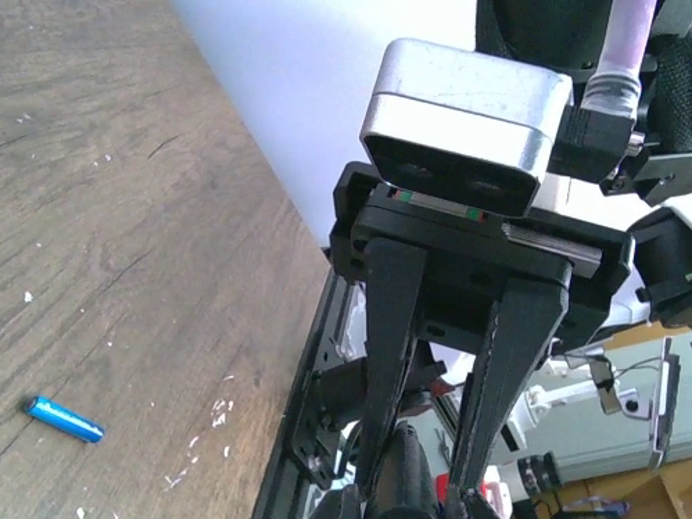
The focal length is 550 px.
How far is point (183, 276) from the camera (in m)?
0.458
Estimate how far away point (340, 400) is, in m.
0.555
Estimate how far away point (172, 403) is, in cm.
39.3
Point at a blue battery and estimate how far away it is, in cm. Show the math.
Position in the image: (40, 408)
Edges: (28, 401), (101, 438)
Apparent size = sqrt((101 - 28)^2 + (438 - 401)^2) = 82 px
True size ≈ 4.5 cm
Distance = focal length * true size / apparent size = 550 * 4.5 / 82 = 30.2 cm
